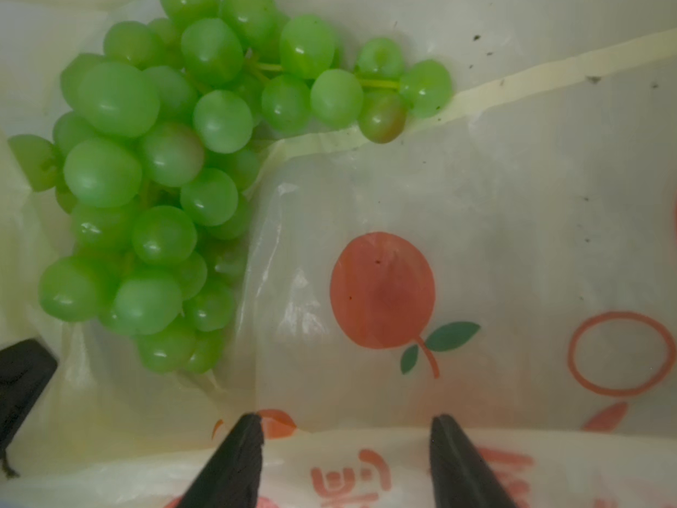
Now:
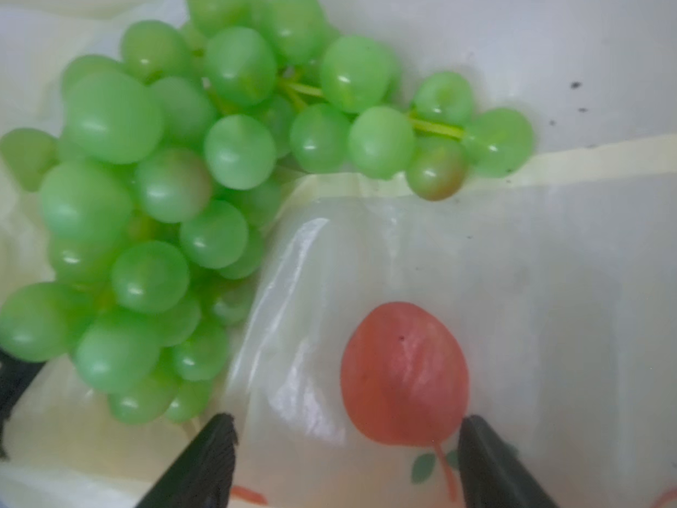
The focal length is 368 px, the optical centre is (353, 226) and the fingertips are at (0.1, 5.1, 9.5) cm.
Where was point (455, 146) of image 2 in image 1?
[394, 95]
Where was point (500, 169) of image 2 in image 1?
[431, 108]
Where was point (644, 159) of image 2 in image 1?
[528, 84]
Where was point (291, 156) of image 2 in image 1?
[262, 125]
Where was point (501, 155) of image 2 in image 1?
[430, 96]
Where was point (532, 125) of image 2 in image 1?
[449, 71]
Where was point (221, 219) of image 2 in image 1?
[213, 183]
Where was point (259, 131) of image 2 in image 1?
[237, 101]
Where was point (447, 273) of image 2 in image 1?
[403, 200]
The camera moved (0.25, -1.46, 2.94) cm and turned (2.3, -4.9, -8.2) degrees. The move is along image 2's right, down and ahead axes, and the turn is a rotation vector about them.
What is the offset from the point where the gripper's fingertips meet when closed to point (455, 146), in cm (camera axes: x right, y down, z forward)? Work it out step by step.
Same point in image 1: (394, 95)
Lens distortion: small, but non-square pixels can throw off triangulation
Estimated depth ≈ 10.7 cm
Right of the camera = (x - centre x) · depth / focal length = (455 - 353) · 10.7 / 368 = 3.0 cm
Down from the camera = (y - centre y) · depth / focal length = (146 - 226) · 10.7 / 368 = -2.3 cm
Offset = (right, down, depth) - fingertips = (3.0, -2.3, 10.7) - (0.1, 5.1, 9.5) = (2.9, -7.4, 1.2) cm
Between the fingers? no
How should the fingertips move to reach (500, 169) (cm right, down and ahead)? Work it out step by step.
Same point in image 1: (431, 108)
Lens distortion: small, but non-square pixels can throw off triangulation
Estimated depth ≈ 10.8 cm
Right of the camera ≈ 4.3 cm
Down from the camera ≈ -1.5 cm
Offset = (right, down, depth) - fingertips = (4.3, -1.5, 10.8) - (0.1, 5.1, 9.5) = (4.2, -6.6, 1.3) cm
Between the fingers? no
